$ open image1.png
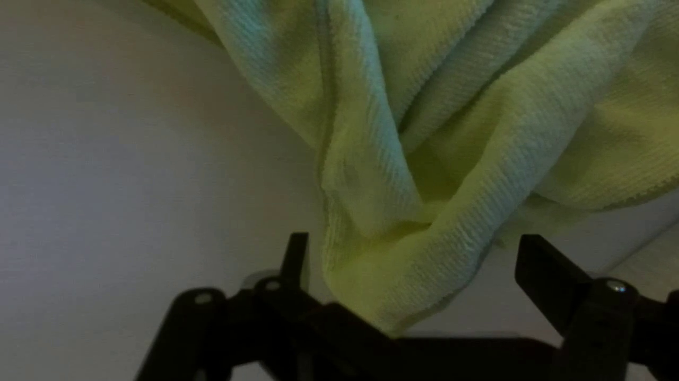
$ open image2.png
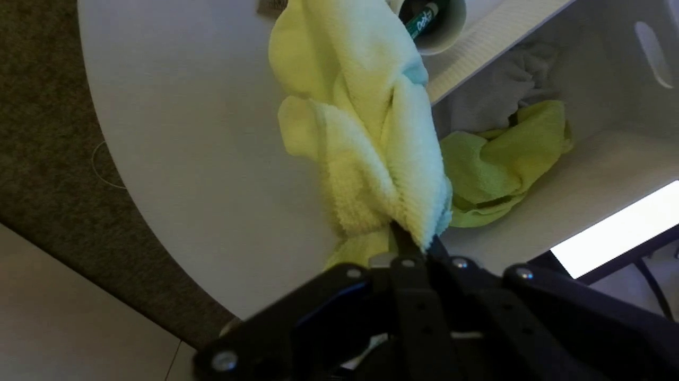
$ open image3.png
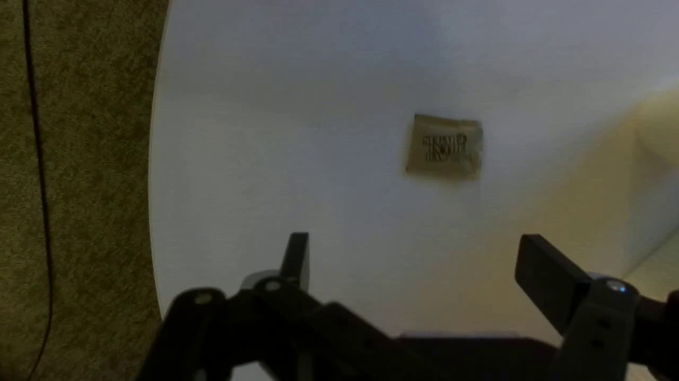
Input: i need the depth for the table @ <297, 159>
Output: ~35.0 centimeters
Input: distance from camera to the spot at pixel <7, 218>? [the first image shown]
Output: ~20.3 centimeters
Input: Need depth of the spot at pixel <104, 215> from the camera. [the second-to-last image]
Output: ~156.0 centimeters
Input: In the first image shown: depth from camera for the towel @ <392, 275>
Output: ~16.2 centimeters
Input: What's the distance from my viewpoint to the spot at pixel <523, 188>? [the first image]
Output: ~13.6 centimeters
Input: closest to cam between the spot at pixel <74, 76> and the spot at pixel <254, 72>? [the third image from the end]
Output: The spot at pixel <254, 72>
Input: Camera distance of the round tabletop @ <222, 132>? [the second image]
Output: ~63.2 centimeters
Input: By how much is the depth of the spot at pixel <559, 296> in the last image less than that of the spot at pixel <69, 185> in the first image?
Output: 6.6 centimeters
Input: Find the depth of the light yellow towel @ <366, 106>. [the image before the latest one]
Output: ~14.4 centimeters
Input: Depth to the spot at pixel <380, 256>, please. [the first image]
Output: ~17.2 centimeters
